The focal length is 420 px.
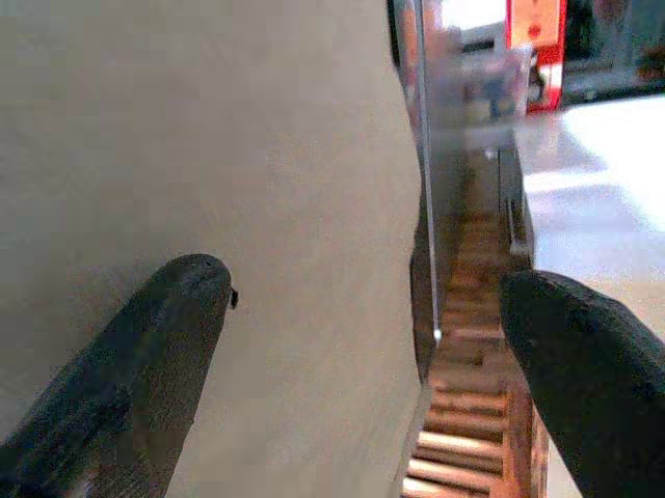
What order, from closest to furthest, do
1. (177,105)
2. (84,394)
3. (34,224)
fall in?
(84,394) → (34,224) → (177,105)

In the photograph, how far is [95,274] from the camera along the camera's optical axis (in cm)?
8.6

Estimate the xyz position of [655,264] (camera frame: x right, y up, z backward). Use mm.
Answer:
(179, -10, -230)

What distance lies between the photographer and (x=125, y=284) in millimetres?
92

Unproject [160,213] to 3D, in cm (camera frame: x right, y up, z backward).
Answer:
(-4.2, 0.8, -10.2)

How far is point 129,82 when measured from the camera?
0.095 metres

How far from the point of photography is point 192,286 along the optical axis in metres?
0.080

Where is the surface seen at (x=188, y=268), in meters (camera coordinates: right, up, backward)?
(-0.029, -0.004, -0.084)

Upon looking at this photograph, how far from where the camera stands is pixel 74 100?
0.084m

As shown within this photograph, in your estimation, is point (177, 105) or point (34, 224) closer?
point (34, 224)

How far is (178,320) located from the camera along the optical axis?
7.2 cm

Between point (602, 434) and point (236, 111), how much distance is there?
121 mm

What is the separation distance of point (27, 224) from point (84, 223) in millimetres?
10

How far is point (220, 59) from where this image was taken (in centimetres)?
12.4

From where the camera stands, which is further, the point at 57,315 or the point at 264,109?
the point at 264,109

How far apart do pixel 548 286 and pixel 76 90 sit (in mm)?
104

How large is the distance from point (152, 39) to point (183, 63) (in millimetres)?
10

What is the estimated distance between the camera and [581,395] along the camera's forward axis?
7.5 cm

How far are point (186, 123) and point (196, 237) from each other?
30 mm

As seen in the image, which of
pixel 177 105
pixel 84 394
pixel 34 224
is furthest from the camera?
pixel 177 105

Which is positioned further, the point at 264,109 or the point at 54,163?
the point at 264,109

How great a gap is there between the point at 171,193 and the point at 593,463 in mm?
104

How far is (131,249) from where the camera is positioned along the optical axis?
0.094m
